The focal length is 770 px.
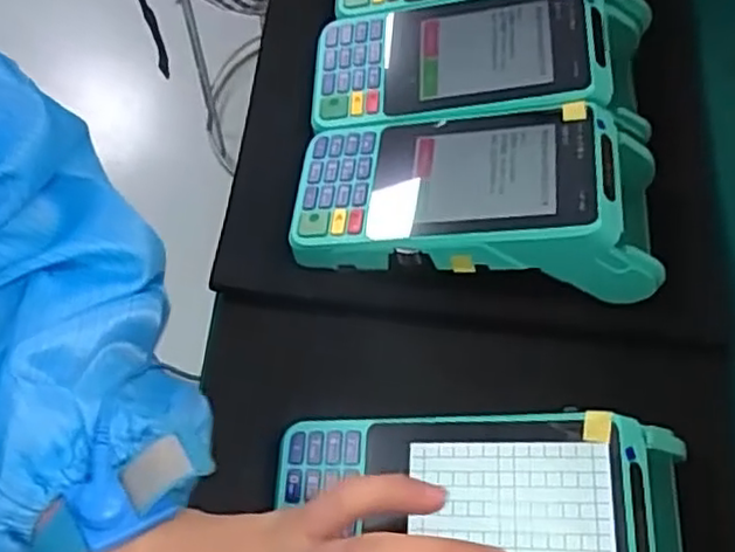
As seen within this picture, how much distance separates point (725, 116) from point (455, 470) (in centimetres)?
27.3

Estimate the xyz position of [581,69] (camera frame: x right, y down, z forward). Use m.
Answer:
(0.099, -0.095, 0.353)

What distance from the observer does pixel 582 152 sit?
1.108 feet

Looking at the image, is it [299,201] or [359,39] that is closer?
[299,201]

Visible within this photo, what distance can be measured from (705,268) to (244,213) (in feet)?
0.778

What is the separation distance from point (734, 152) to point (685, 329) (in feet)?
0.400

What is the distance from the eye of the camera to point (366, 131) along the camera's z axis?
0.376 m

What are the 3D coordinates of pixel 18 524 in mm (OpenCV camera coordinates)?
(-125, 89, 273)

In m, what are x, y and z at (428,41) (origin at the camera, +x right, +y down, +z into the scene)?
(0.031, -0.121, 0.395)

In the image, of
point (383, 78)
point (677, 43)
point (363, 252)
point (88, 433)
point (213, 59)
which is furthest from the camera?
point (213, 59)

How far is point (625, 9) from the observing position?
397 millimetres

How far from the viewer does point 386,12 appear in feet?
1.329

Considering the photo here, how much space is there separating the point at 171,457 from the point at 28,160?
0.485 feet

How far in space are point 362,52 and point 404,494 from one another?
238 mm

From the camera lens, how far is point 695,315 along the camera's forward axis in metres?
0.380

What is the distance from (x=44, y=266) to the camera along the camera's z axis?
1.054 feet

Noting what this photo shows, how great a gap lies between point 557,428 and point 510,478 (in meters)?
0.027

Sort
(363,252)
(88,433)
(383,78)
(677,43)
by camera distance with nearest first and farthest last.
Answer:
(88,433), (363,252), (383,78), (677,43)

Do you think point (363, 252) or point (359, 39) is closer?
point (363, 252)

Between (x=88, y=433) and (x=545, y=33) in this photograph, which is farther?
(x=545, y=33)

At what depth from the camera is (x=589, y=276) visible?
1.131ft

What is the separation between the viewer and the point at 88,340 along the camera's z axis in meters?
0.310

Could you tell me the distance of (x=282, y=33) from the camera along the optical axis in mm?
417
